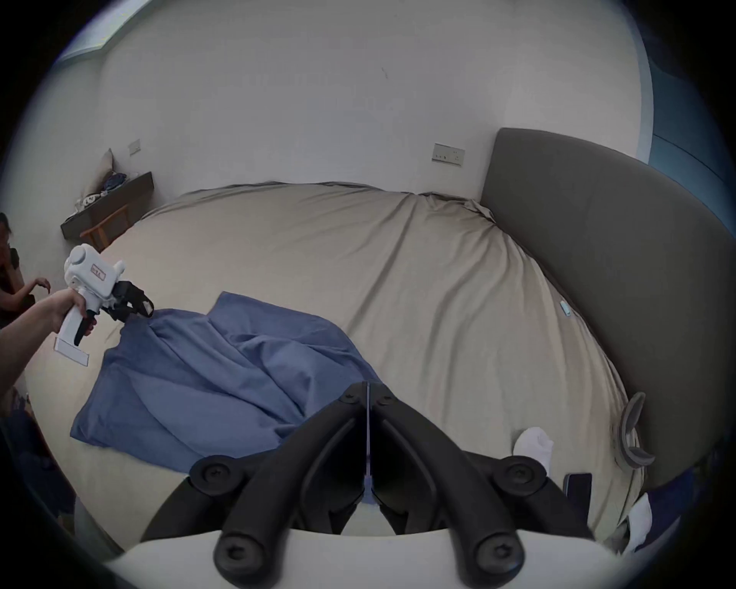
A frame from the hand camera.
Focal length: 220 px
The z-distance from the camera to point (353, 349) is 12.9 inches.
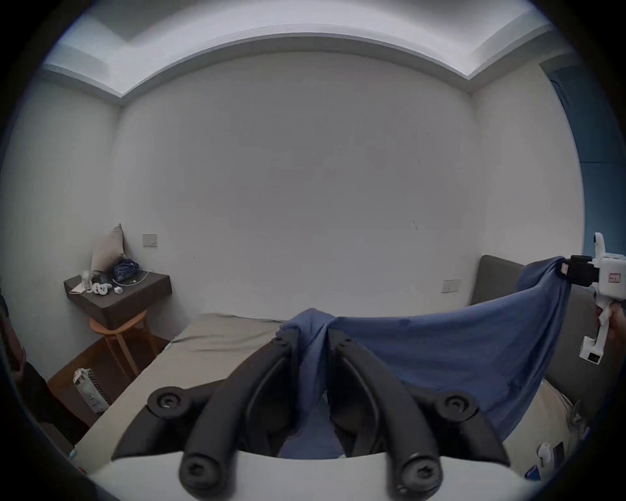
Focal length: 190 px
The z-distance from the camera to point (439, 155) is 35.9 inches.
